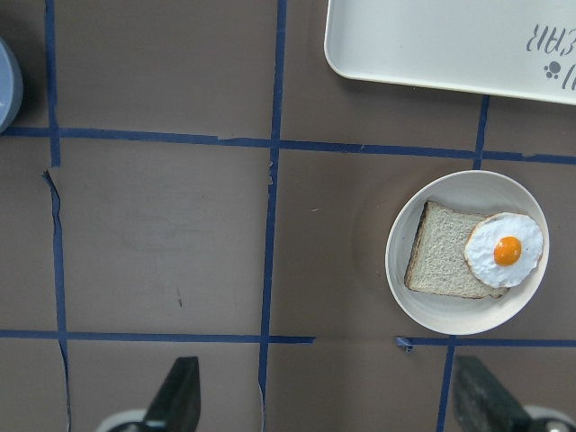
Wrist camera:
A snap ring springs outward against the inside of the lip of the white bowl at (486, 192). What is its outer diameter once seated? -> 19 cm
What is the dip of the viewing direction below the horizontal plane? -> 79°
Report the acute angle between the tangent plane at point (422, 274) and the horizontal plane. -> 4°
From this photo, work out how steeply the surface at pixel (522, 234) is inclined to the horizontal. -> 11°
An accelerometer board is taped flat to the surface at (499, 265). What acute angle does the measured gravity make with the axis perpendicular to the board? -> 16°
